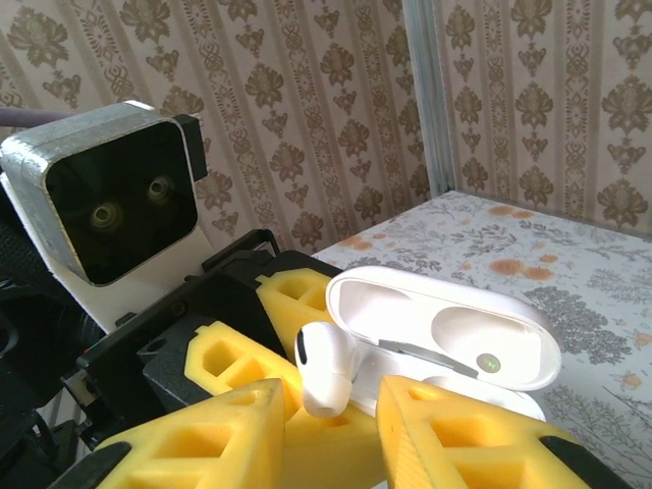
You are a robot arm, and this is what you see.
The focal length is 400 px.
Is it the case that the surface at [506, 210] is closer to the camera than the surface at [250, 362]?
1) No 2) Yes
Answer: 1)
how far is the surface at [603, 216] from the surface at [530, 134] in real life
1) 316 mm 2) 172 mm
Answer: 2)
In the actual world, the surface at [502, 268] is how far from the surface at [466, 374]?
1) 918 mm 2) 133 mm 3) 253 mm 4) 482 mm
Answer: 4)
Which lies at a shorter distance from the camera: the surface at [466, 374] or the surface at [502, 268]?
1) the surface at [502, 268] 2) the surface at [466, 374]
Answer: 2)
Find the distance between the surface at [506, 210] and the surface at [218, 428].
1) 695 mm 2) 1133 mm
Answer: 1)
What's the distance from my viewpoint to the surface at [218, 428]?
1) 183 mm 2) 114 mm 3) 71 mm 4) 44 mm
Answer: 3)
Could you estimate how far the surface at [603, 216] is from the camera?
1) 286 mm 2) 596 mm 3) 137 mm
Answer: 2)
